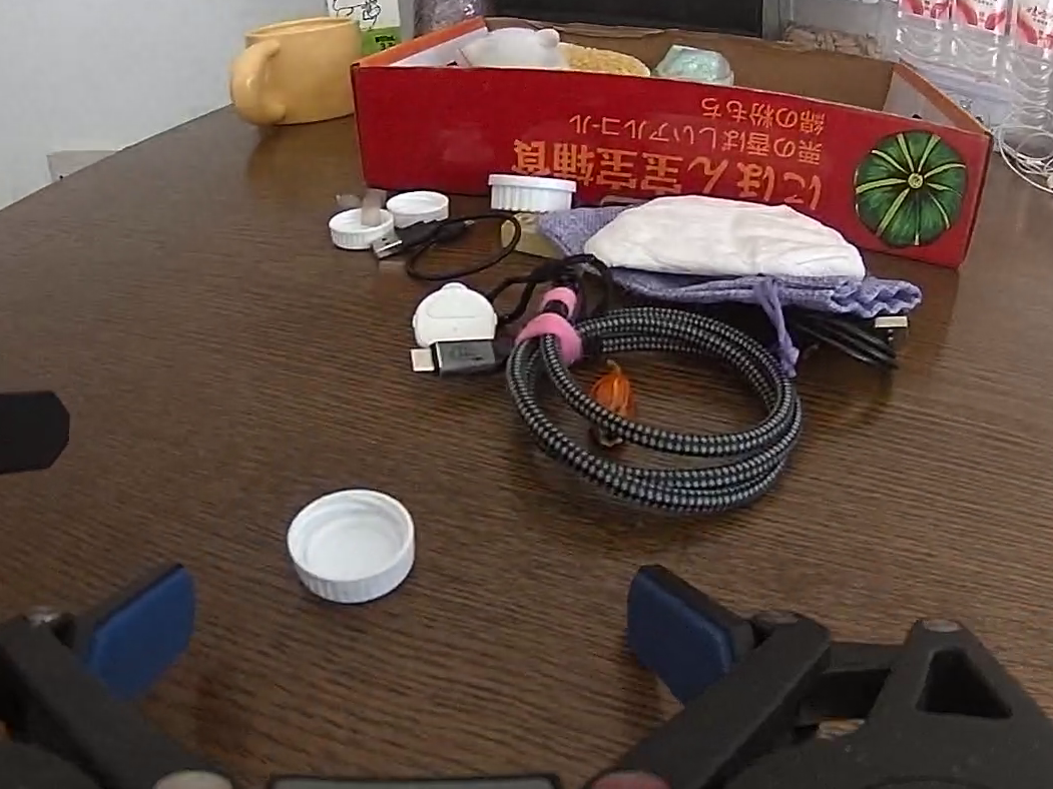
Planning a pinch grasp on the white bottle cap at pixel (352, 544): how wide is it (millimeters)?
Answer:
30 millimetres
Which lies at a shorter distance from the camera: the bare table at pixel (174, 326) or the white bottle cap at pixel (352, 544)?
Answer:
the white bottle cap
